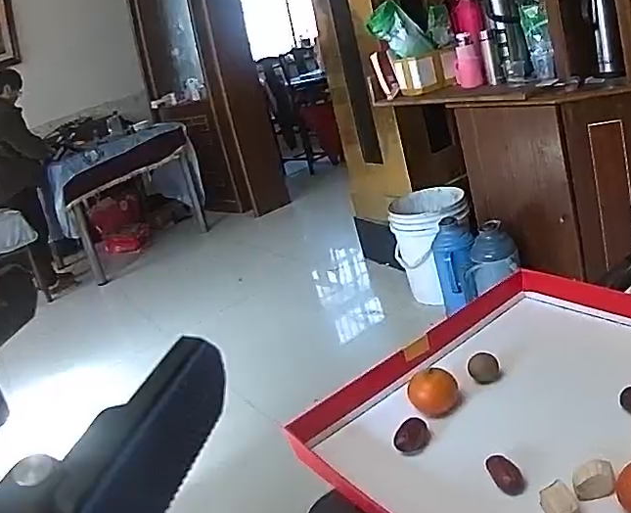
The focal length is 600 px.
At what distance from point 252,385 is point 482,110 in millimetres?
1177

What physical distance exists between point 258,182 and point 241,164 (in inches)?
6.47

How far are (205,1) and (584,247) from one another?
9.493 feet

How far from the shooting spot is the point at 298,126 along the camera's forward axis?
474.5cm

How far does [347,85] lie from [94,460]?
8.000 feet

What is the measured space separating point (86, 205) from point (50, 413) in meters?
2.083

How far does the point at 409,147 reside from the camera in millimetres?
2285

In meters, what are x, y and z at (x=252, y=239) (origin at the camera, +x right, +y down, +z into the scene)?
(-0.369, -0.094, 3.532)

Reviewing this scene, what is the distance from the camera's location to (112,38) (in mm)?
4887

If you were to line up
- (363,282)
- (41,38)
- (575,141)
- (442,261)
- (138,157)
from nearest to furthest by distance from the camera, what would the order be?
(575,141)
(442,261)
(363,282)
(138,157)
(41,38)

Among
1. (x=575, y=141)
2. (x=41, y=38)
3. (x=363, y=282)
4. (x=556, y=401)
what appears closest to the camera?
(x=556, y=401)

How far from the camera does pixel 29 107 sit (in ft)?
15.186

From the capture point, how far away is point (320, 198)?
3926 mm

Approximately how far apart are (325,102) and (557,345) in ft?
14.398

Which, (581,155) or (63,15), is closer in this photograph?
(581,155)

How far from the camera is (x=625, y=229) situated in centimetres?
160.2

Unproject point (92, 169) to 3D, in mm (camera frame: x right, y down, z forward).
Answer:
(-1365, -466, 3439)

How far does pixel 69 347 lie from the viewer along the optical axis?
2745 millimetres

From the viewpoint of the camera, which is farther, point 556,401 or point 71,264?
point 71,264

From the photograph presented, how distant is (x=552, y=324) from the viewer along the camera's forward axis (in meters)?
0.466

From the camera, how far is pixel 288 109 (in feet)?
15.338

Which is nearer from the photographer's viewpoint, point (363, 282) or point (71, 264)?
point (363, 282)

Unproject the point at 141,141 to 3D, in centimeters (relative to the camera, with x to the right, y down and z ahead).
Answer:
(-111.9, -67.6, 364.8)
